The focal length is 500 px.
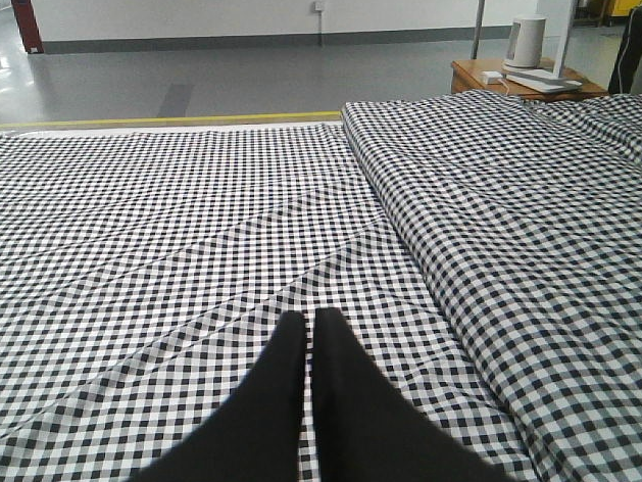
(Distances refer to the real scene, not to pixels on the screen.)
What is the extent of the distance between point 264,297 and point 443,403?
12.44 inches

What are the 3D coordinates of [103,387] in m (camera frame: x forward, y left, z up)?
(0.643, 0.274, -0.184)

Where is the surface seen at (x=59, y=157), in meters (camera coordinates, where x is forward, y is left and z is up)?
(1.290, 0.676, 0.216)

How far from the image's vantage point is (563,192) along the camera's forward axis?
2.982ft

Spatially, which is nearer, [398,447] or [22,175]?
[398,447]

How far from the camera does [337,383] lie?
3.37 inches

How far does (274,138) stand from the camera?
1.38 meters

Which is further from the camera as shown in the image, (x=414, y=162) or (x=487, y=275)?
(x=414, y=162)

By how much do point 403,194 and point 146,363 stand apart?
537 mm

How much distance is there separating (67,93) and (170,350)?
3473 millimetres

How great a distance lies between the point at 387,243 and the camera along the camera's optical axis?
0.93m

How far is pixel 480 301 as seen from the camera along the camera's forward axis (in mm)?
685

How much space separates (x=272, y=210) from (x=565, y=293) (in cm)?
57.4

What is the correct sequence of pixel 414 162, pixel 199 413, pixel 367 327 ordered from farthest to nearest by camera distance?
pixel 414 162
pixel 367 327
pixel 199 413

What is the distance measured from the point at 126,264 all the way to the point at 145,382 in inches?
11.55

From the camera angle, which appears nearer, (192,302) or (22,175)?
(192,302)

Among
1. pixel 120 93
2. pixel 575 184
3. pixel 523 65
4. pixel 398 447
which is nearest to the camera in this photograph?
pixel 398 447

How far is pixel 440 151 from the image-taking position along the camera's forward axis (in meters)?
1.10

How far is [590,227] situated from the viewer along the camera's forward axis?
804 millimetres

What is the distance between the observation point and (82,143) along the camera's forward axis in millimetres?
1367

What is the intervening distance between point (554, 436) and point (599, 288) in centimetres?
24.2

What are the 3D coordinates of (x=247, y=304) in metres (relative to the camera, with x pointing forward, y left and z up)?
(0.789, 0.115, -0.100)

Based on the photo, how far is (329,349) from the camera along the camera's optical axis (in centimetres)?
9.7
